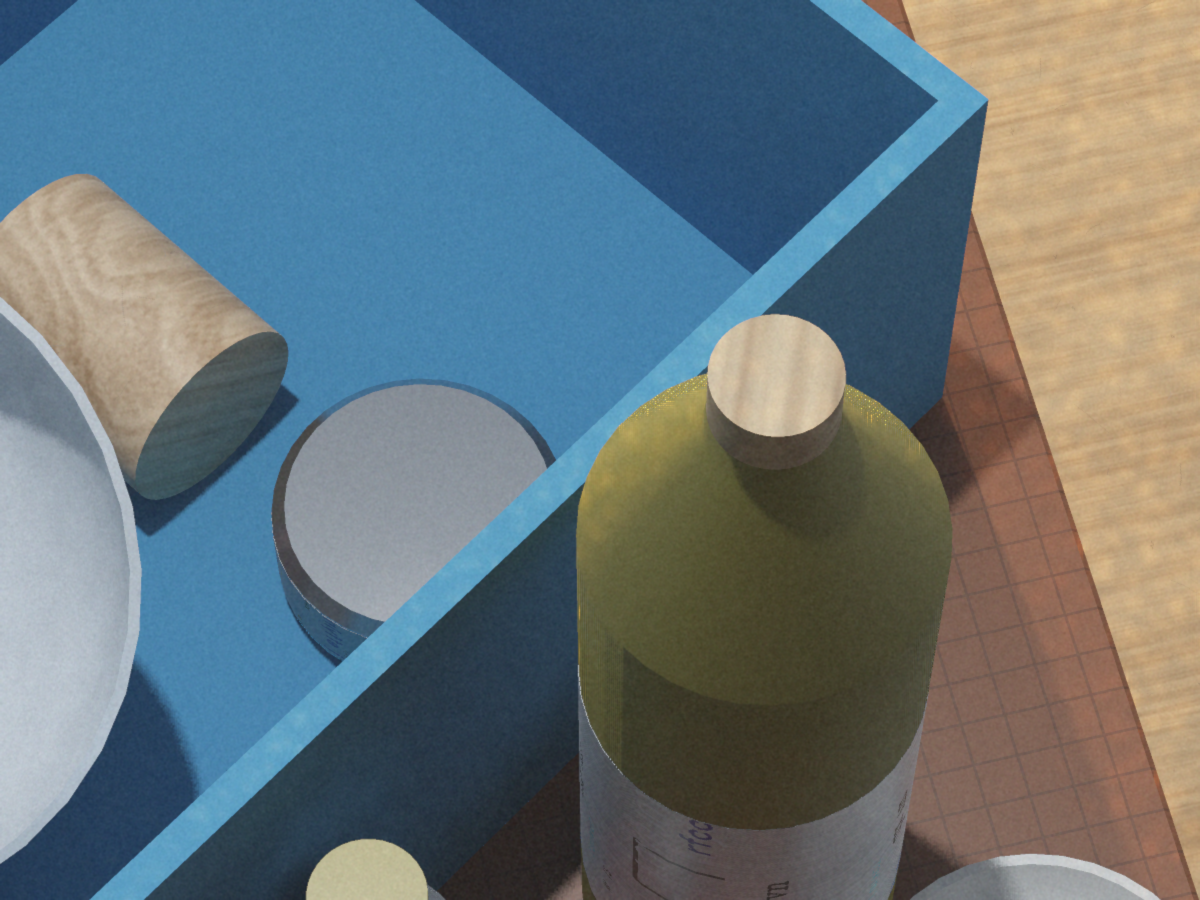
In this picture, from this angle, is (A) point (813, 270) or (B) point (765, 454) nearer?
(B) point (765, 454)

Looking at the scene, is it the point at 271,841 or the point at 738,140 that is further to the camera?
the point at 738,140

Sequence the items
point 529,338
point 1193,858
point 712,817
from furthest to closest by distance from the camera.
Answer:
point 1193,858 > point 529,338 > point 712,817

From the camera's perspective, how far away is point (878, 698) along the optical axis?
96.8 centimetres

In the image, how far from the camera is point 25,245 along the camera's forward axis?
3.929 ft

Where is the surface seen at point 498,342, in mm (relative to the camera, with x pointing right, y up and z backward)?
(-31, 32, -1252)

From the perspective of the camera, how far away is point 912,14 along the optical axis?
2.212 m

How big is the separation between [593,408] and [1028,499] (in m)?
0.133

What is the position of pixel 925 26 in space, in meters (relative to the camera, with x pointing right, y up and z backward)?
(0.174, 0.226, -2.209)

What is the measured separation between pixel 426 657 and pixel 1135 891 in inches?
9.11

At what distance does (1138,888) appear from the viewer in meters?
1.148

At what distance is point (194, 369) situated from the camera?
1.178 meters

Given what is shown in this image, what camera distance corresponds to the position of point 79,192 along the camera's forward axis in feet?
3.971

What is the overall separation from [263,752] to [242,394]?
222 millimetres

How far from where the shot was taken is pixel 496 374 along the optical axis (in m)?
1.247

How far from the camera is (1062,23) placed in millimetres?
2210

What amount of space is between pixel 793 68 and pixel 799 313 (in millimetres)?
89
